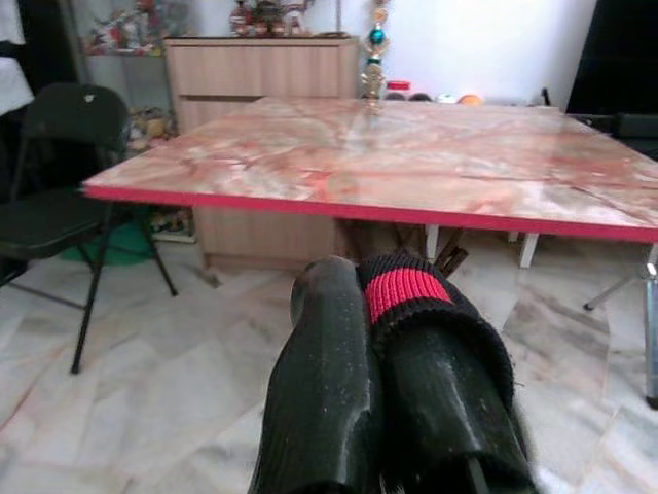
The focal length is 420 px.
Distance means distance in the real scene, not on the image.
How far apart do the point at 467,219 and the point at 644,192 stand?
0.258 meters

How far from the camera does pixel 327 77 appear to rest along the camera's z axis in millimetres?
1241

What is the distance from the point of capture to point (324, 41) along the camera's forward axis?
1.201 m

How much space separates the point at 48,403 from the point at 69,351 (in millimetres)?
197

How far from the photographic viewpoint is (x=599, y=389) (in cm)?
115.1

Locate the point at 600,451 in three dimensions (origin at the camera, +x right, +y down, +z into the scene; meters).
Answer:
(0.628, 0.480, 0.983)

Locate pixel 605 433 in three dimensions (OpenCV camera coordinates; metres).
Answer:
(0.666, 0.458, 1.026)

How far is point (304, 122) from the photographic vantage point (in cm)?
90.7

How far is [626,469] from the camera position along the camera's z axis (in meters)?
0.945

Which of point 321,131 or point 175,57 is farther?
point 175,57

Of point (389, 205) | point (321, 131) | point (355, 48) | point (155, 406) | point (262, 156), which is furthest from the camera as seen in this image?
point (355, 48)

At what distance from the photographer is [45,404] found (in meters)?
1.060

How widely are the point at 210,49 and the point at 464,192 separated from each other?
1.025 m

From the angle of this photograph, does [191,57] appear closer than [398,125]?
No

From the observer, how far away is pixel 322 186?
555 millimetres

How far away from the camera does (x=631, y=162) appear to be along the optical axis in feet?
2.249

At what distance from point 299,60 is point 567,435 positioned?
4.014 ft

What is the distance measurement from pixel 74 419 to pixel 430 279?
1222mm

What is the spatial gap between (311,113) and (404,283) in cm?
98.2

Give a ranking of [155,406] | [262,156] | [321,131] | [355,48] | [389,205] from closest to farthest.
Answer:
[389,205], [262,156], [321,131], [155,406], [355,48]

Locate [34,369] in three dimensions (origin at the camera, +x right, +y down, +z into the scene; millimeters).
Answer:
(-827, 343, 1162)

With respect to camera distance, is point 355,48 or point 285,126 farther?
point 355,48

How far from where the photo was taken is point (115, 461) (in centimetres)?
93.0
